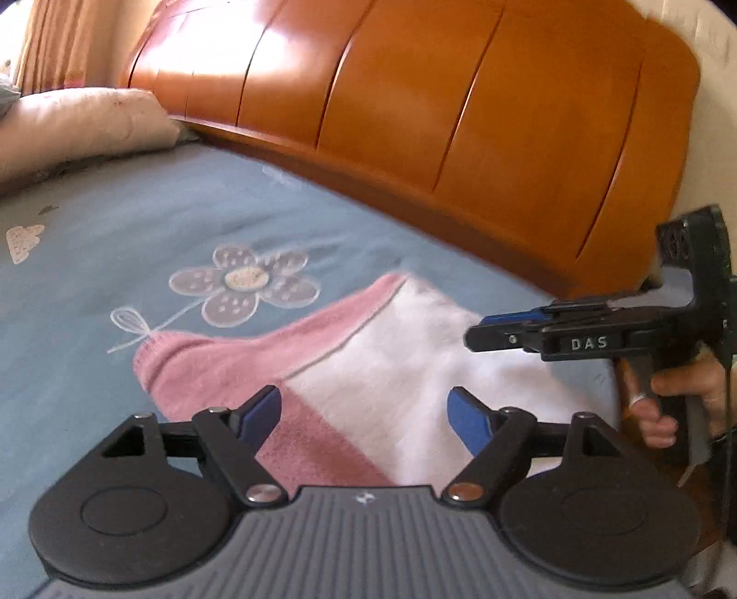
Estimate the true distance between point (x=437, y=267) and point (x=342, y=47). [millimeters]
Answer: 463 mm
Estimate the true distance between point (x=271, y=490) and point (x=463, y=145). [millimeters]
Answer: 532 mm
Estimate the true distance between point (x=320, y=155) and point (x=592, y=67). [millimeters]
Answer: 513 mm
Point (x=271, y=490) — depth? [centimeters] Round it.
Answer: 6 cm
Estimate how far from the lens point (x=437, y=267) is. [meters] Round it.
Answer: 0.47 m
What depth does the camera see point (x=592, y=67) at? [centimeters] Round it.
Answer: 34 cm
